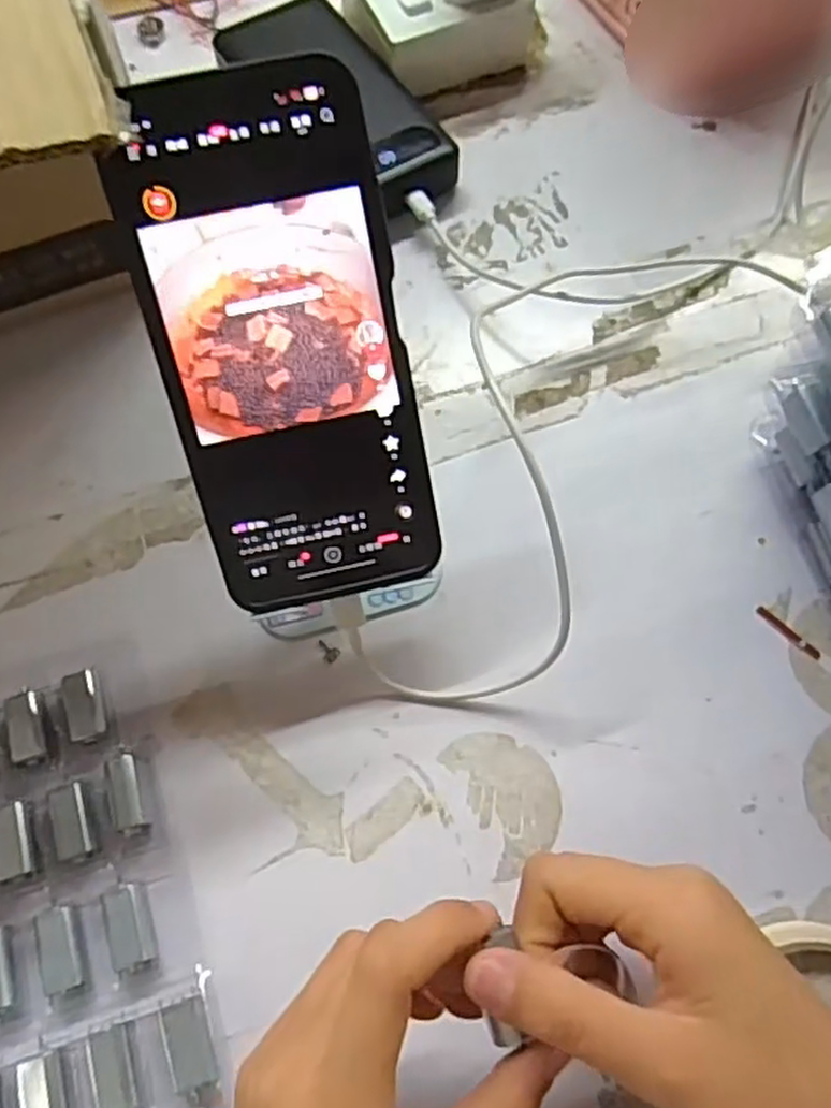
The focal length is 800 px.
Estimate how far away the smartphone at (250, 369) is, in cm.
27.5
